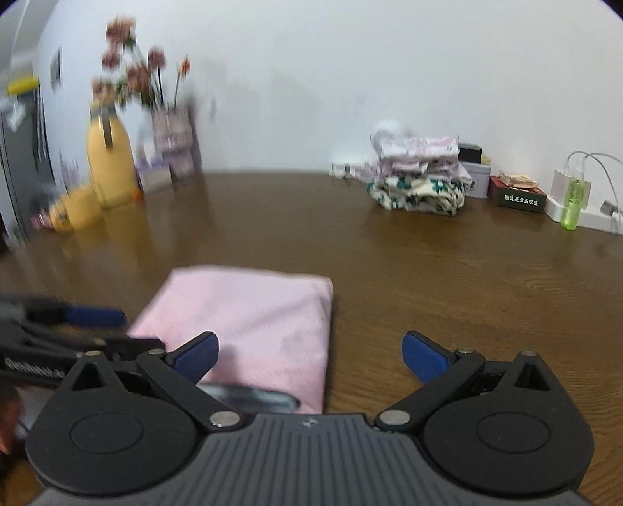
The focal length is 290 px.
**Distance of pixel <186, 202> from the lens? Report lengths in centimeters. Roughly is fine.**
58

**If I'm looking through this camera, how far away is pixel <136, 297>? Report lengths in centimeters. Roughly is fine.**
27

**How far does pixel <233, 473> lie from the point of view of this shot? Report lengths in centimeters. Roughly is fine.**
4

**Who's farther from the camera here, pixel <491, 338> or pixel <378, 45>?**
pixel <378, 45>

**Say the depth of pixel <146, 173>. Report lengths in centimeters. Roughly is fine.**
73

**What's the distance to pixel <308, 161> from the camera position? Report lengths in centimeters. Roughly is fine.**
71

